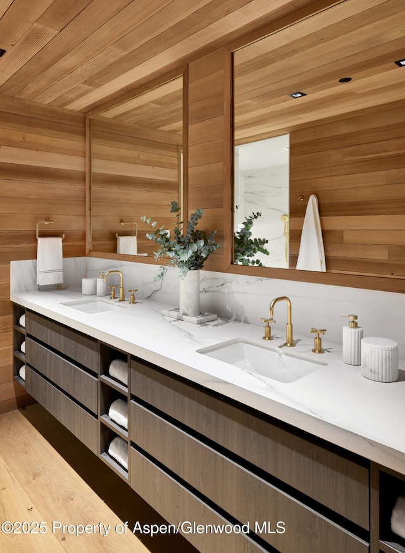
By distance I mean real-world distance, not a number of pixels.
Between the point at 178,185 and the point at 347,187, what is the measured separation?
1.02 metres

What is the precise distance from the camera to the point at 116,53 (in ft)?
6.75

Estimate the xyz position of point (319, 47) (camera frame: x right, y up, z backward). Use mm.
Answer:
(465, 906, -1563)

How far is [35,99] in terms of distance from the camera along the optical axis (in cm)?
272

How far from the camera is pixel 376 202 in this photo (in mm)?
1395

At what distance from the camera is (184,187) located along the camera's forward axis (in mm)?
2170

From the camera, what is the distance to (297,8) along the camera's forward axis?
160cm

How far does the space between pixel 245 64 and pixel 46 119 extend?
1656 millimetres

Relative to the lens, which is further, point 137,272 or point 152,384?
point 137,272

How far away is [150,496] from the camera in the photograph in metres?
1.54

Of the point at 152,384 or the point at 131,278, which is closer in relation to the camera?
the point at 152,384

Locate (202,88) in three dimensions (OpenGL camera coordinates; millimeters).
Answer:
(-2, 974, -2043)

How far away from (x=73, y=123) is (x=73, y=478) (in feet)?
7.92

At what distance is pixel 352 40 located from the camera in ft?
4.80

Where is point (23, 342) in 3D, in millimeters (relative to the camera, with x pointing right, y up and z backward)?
(-1255, -463, -2762)

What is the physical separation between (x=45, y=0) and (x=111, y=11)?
26 cm

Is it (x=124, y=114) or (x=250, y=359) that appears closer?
(x=250, y=359)

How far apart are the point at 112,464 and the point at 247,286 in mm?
1021

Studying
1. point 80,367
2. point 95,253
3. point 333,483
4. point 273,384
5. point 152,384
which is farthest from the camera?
point 95,253

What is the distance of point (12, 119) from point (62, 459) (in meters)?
2.21

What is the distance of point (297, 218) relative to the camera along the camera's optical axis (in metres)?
1.64

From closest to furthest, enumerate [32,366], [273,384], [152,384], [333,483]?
[333,483]
[273,384]
[152,384]
[32,366]

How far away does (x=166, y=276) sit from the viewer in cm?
236
